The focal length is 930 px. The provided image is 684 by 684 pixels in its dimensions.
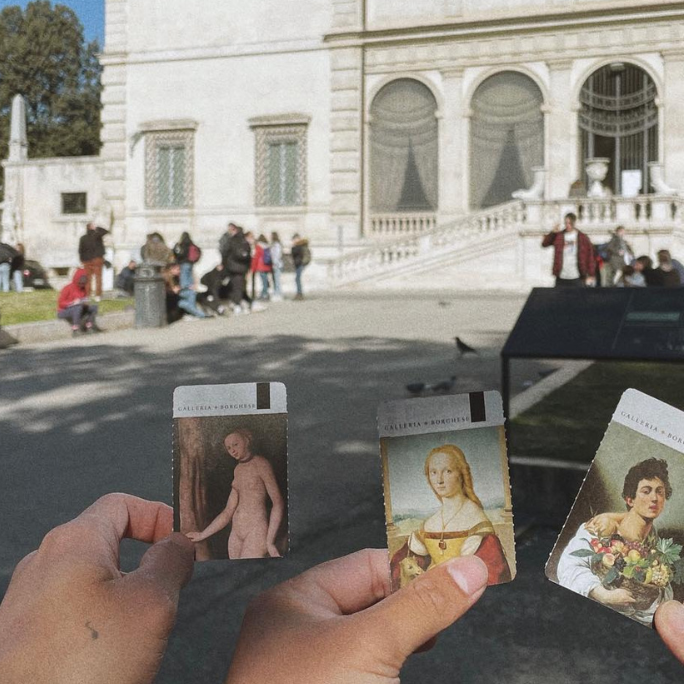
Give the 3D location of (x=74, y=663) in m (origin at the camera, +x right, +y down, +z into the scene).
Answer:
(-0.35, 0.42, 1.28)

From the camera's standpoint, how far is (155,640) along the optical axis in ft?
4.45

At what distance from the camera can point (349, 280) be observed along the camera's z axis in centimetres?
2417

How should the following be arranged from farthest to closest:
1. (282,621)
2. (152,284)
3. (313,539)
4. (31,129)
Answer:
(31,129), (152,284), (313,539), (282,621)

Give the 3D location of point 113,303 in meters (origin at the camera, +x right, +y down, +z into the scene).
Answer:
(-4.41, -0.76, 18.25)

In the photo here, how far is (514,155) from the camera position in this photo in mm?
25899

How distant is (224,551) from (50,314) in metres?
14.5

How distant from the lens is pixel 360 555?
4.63 feet

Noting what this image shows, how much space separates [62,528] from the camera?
1.40 m

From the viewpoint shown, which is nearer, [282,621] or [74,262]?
[282,621]

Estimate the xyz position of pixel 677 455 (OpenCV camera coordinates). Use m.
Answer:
(0.56, 0.19, 1.54)

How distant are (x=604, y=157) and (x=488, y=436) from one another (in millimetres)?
26798

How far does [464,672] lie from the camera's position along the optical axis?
3.10 metres

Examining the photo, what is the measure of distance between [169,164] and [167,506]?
1118 inches

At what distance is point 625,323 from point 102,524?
355cm

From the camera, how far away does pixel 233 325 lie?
48.0 ft

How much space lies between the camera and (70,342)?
12.6 metres

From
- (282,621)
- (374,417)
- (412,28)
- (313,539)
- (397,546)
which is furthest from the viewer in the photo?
(412,28)

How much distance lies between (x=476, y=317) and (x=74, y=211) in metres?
19.7

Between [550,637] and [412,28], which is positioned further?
[412,28]

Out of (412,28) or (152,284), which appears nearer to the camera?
(152,284)

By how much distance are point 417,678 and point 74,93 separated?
50.9m

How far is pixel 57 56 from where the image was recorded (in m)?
49.5
